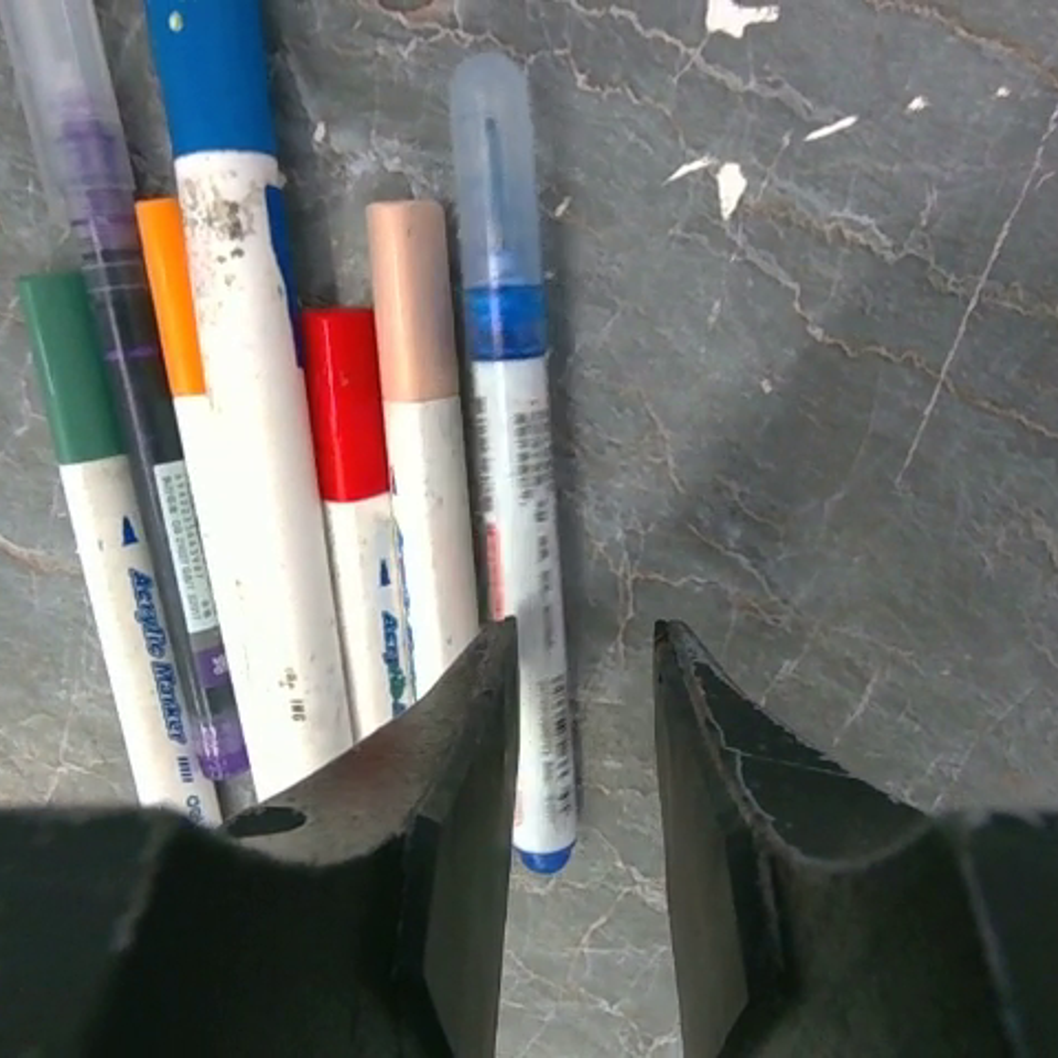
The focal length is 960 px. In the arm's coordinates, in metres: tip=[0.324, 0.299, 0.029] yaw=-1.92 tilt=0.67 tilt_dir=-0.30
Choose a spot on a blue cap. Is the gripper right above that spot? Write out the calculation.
Blue cap: pixel (221, 126)
Spot straight below the gripper: (592, 604)
Offset right in the image ≈ -0.052 m
Offset up in the image ≈ 0.076 m
Image right, in the arm's axes = (cos(yaw), sin(yaw)) = (cos(-1.92), sin(-1.92)) = (-0.342, -0.940)
Image up, in the arm's axes = (-sin(yaw), cos(yaw)) = (0.940, -0.342)
Move = offset right * image right + offset up * image up = -0.052 * (-0.342, -0.940) + 0.076 * (0.940, -0.342) = (0.089, 0.023) m
Goal = tip + move = (0.324, 0.299) + (0.089, 0.023) = (0.413, 0.322) m
Length of the move = sqrt(0.089^2 + 0.023^2) = 0.092 m
Lined up (within 0.02 m)? 0.092 >= 0.02, so no
